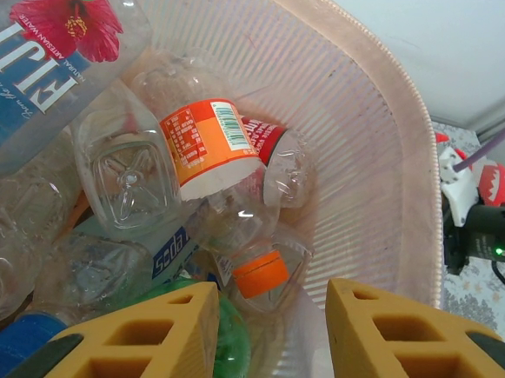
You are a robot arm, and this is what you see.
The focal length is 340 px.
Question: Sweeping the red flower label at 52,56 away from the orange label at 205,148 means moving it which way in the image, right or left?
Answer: left

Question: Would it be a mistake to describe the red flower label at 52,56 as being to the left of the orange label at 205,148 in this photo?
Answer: no

